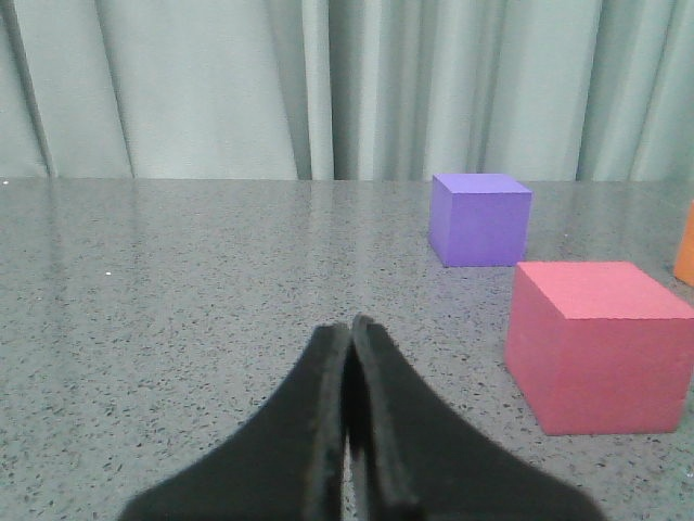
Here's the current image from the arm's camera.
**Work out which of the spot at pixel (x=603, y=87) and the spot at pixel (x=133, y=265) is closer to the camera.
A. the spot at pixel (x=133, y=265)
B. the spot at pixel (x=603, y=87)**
A

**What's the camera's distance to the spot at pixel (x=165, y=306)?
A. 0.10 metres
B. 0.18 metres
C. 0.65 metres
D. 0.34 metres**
D

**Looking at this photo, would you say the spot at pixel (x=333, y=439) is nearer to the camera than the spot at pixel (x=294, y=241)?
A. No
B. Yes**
B

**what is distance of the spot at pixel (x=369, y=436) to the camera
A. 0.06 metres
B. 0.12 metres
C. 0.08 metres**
C

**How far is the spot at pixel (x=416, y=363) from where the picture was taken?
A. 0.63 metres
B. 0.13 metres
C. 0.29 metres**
C

